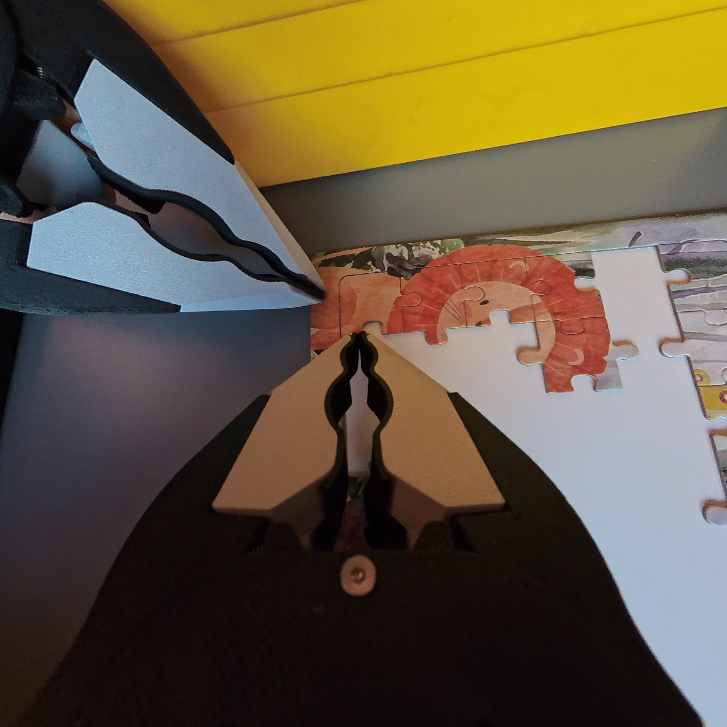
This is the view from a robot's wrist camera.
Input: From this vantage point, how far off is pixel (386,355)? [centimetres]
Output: 11.6 cm.
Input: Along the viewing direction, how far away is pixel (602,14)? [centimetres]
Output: 10.9 cm.
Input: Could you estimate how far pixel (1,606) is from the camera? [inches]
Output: 5.8 in.
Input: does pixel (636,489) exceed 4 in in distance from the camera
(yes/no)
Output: Yes.
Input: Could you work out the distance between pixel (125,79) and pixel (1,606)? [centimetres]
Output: 23.5 cm.
